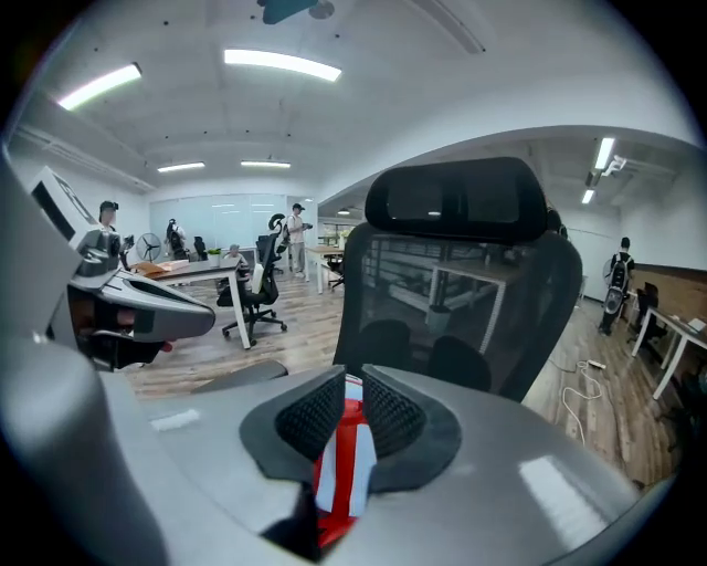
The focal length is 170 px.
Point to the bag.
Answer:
(346, 464)

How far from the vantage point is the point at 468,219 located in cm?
26.5

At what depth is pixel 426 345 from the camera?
31.6 centimetres

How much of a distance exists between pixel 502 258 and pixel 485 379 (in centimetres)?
22.2

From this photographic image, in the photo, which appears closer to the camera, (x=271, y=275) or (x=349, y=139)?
(x=271, y=275)

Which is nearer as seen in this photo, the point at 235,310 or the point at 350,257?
the point at 350,257

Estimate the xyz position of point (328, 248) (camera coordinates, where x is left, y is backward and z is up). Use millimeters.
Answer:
(485, -3152, 677)

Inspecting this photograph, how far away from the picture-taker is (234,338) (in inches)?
59.12

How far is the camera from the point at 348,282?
1.497ft

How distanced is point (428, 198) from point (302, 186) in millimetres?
5674

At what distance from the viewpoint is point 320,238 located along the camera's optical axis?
17.859ft

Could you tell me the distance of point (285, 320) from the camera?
6.387ft

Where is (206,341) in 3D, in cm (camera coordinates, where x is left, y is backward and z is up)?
(158.7, -139.6, -62.0)

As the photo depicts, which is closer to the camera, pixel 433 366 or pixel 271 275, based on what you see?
pixel 433 366

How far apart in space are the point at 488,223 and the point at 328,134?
4.744 m

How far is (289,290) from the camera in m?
3.016

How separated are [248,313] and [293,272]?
2.857 meters

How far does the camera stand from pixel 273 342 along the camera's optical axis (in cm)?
150.8
